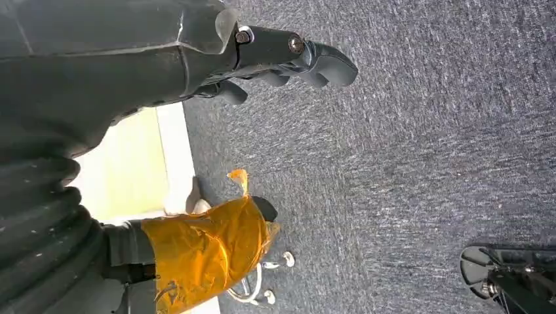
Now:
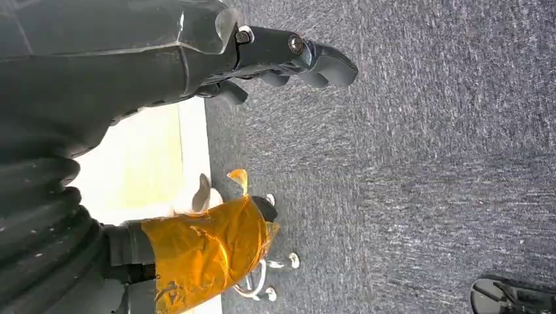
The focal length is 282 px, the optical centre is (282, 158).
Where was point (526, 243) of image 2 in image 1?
[504, 206]
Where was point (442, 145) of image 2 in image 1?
[417, 125]
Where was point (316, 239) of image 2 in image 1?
[308, 234]
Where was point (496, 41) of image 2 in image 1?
[454, 21]
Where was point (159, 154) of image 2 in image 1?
[142, 169]
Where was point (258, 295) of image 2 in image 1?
[256, 299]
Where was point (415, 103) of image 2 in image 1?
[387, 88]
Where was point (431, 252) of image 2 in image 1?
[419, 230]
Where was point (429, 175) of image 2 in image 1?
[408, 155]
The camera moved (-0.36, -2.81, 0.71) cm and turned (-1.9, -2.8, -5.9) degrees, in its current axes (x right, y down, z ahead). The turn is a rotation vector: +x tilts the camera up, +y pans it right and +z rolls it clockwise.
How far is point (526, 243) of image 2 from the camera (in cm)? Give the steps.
Same point in image 1: (504, 206)
Lens distortion: small
Without the rotation = (504, 206) rotated by (1.9, 2.8, 5.9) degrees = (520, 222)
Disparity in y = 222 - 243 = -21 px
Pixels from centre = 222 - 158 = 64 px
Depth = (focal length * move down - pixels from centre * move ahead) / disparity = (282 * (-2.81) - 64 * 0.71) / (-21) = (-792.42 - 45.44) / (-21) = -837.86 / (-21) = 39.9 cm
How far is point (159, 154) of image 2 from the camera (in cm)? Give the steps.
Same point in image 1: (142, 169)
Lens distortion: small
Without the rotation = (142, 169) rotated by (1.9, 2.8, 5.9) degrees = (159, 146)
Disparity in y = 146 - 154 = -8 px, too small to triangulate
Estimated depth: about 112.1 cm
